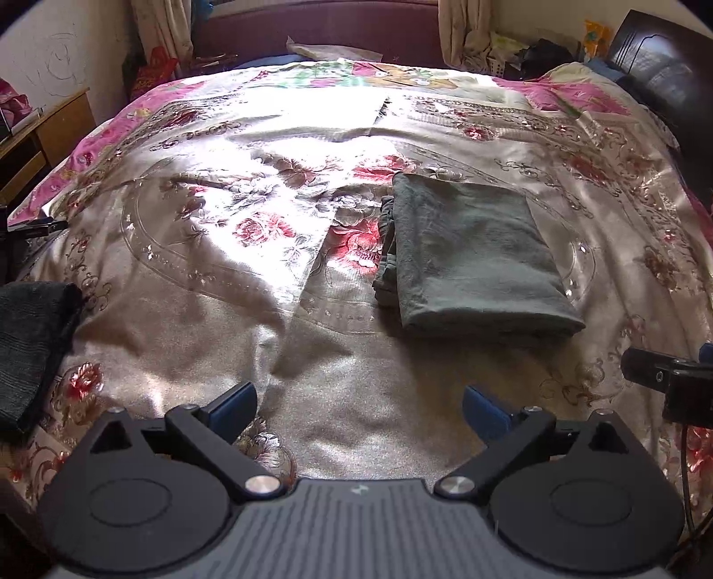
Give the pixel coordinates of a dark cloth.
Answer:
(31, 347)

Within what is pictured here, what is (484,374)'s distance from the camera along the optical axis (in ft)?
0.911

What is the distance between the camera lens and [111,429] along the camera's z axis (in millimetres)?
73

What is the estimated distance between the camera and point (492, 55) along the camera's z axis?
147.0cm

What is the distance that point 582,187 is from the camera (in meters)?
0.511

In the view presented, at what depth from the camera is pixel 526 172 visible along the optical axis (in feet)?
1.712

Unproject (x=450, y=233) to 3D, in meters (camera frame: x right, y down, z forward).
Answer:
(0.099, -0.081, 0.342)

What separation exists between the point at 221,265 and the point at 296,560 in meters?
0.331

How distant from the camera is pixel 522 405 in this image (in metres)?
0.262

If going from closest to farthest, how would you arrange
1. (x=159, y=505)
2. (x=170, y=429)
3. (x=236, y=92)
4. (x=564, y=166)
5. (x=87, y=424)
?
(x=159, y=505), (x=170, y=429), (x=87, y=424), (x=564, y=166), (x=236, y=92)

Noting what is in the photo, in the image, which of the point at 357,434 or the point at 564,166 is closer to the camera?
the point at 357,434

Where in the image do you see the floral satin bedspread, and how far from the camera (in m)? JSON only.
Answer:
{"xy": [223, 231], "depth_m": 0.369}

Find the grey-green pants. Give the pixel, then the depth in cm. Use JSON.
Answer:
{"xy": [472, 254], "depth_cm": 33.5}

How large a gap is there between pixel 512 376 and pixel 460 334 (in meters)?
0.064

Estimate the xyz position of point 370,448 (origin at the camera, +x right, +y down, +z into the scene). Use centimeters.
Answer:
(0.9, 10.3, 23.0)

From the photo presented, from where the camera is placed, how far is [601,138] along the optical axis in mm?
599

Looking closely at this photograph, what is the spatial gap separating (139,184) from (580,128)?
1019 mm

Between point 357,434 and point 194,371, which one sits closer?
point 357,434

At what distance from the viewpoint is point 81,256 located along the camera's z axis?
0.361 m

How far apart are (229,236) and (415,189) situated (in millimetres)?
221

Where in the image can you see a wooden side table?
[40,137]
